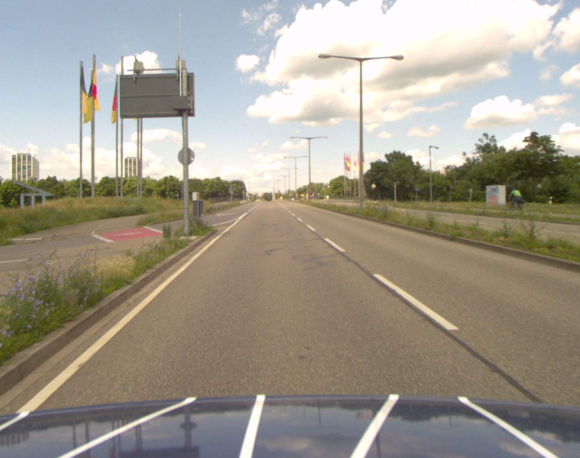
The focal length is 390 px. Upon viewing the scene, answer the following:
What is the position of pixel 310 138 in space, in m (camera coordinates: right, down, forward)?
(2.81, -13.68, 58.78)

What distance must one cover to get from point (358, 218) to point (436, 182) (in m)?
47.6

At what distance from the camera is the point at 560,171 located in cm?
5479

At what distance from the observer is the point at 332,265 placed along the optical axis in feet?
29.8

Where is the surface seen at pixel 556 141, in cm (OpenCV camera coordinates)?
(3503, -1171, 5420)

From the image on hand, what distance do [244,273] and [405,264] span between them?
361 cm

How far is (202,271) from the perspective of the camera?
8.84 m

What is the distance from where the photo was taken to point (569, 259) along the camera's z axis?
810cm

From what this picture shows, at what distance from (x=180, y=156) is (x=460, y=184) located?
6409 centimetres

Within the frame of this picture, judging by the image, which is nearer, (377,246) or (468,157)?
(377,246)

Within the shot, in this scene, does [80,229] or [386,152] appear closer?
[80,229]

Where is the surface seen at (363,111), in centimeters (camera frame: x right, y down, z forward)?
(473, -776, 2590)

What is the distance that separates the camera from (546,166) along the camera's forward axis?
53345mm

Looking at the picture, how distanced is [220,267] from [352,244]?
4945 millimetres

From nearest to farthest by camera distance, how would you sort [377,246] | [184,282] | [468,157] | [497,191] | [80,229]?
[184,282] → [377,246] → [80,229] → [497,191] → [468,157]

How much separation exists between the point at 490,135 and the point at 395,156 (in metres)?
18.0

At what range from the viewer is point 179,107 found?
12626mm

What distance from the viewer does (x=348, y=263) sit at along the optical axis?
30.2ft

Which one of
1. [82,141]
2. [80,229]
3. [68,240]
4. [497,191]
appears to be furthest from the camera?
[82,141]

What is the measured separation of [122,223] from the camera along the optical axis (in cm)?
2621

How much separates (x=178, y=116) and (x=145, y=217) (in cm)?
2036

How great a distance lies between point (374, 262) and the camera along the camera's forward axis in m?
9.34
